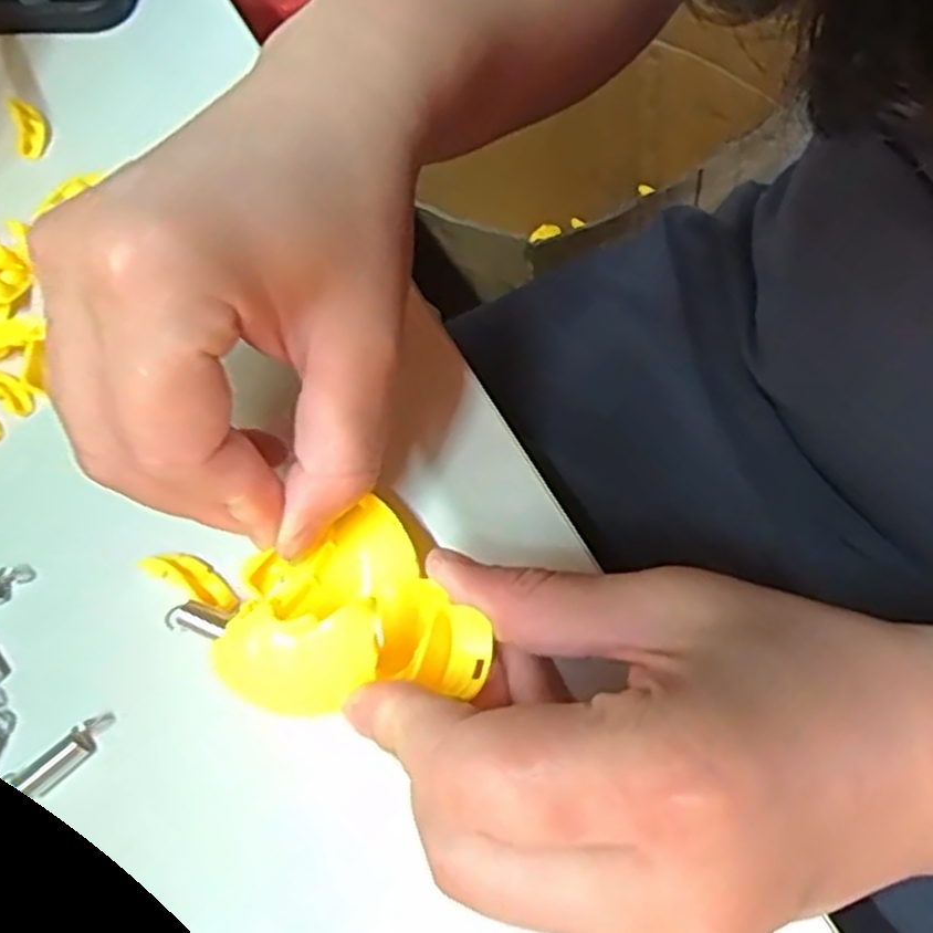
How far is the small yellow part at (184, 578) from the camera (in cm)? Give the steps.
Opposite edges: (145, 557), (237, 610)
Actual span ≈ 2.9 cm
Span in the image = √((237 - 145)² + (610 - 557)²) = 106 px
Focal length ≈ 830 px
Distance = focal length × actual span / span in the image = 830 × 2.9 / 106 = 22.7 cm
